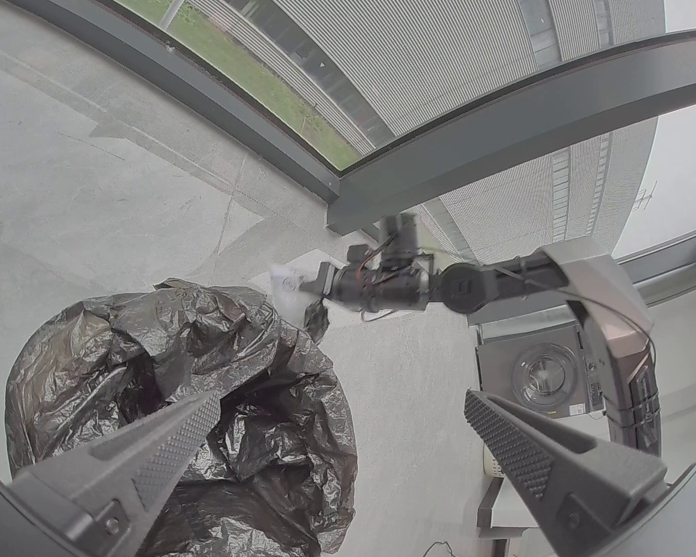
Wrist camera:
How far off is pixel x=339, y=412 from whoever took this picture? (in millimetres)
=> Roughly 194 millimetres from the viewpoint.
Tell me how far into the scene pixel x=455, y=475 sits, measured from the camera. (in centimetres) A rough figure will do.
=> Looks like 101 centimetres.
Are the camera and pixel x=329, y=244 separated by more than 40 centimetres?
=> Yes
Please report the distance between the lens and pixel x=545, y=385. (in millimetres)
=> About 1517 millimetres from the camera.
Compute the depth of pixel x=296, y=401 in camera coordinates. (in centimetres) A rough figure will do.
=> About 19 centimetres from the camera.
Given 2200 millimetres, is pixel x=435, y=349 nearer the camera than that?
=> Yes
